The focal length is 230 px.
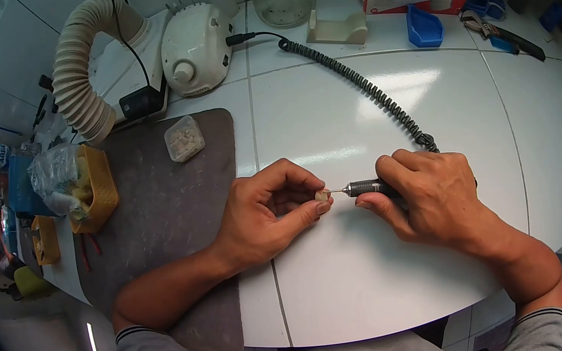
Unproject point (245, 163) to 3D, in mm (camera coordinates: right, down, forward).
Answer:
(-48, -16, 308)

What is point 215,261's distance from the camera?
0.24 metres

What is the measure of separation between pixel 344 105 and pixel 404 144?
0.10 metres

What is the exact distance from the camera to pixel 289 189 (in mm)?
259

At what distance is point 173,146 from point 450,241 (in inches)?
14.80

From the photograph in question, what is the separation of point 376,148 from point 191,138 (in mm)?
258

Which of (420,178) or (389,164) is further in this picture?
(389,164)

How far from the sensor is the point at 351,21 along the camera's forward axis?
0.29 meters

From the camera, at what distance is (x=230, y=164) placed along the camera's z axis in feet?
1.02

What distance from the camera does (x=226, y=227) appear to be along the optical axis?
0.771ft

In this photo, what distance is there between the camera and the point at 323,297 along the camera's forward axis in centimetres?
26.6

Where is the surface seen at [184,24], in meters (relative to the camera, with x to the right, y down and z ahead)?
(-0.159, -0.228, 0.283)

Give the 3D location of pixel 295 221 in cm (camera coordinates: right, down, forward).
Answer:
(1.4, 4.7, 23.5)

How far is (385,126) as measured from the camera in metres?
0.28

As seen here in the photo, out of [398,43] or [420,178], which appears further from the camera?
[398,43]

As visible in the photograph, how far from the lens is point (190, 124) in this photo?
1.059 feet

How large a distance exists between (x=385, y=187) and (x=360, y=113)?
110 millimetres

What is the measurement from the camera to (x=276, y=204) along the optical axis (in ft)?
0.88

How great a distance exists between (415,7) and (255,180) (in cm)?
37.4

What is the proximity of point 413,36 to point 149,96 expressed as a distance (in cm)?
41.2
